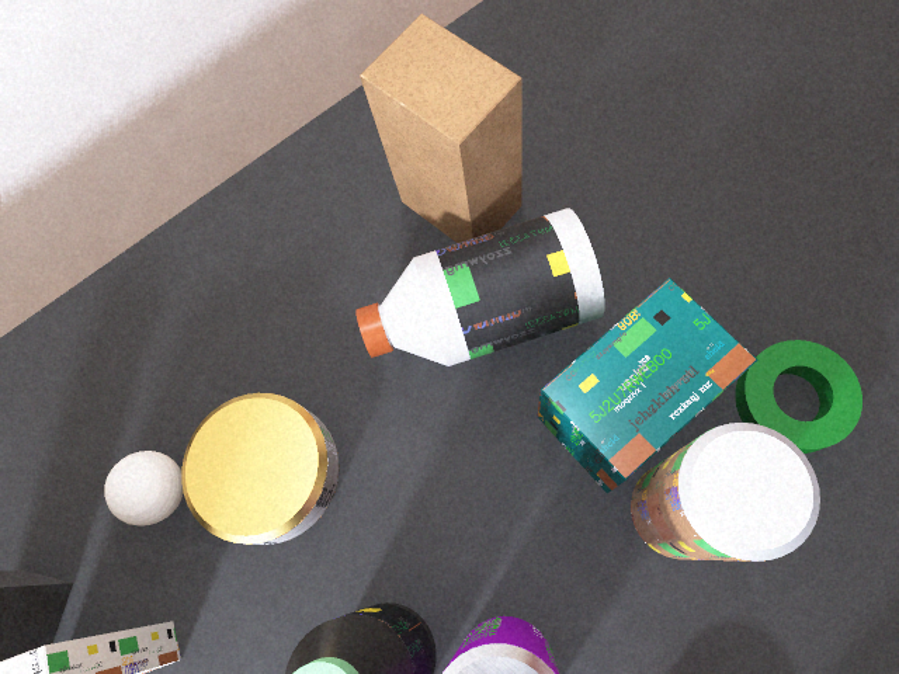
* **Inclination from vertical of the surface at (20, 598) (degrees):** 0
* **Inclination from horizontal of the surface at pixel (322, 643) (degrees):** 63
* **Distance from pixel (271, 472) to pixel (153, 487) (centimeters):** 7
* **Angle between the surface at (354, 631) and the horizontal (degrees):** 63
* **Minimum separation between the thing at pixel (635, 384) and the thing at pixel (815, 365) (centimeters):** 1
